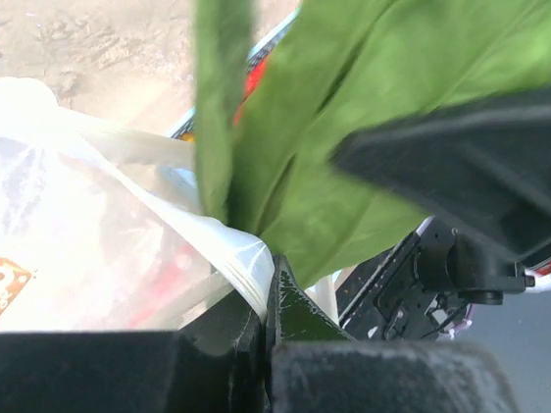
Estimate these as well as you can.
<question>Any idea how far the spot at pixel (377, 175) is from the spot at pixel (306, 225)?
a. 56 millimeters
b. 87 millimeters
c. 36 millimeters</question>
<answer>c</answer>
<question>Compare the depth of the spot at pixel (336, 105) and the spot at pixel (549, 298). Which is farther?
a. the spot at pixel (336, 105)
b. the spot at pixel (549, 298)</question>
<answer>b</answer>
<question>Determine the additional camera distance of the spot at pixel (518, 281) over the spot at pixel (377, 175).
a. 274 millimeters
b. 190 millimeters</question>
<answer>a</answer>
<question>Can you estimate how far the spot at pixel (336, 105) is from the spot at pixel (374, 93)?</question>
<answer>11 millimeters.</answer>
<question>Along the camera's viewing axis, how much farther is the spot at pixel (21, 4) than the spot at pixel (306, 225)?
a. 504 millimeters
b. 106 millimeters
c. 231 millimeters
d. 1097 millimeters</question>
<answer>c</answer>
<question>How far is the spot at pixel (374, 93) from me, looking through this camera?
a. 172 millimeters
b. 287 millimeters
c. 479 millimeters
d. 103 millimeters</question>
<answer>d</answer>
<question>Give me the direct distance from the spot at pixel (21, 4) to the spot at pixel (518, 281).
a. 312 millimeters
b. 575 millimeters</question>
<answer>b</answer>
